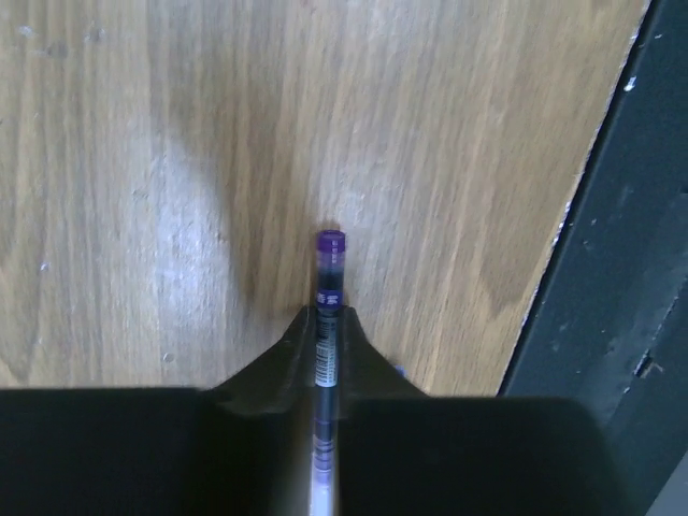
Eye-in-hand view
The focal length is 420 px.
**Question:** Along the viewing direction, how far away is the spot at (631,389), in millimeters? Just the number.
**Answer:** 199

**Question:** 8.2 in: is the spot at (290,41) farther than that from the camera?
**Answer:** No.

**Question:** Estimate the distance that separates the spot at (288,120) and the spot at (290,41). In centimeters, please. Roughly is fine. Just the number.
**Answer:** 2

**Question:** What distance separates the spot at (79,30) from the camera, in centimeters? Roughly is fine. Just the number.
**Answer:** 11

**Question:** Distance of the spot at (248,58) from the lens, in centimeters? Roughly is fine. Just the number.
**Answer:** 11

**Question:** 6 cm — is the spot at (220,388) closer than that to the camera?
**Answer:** No.

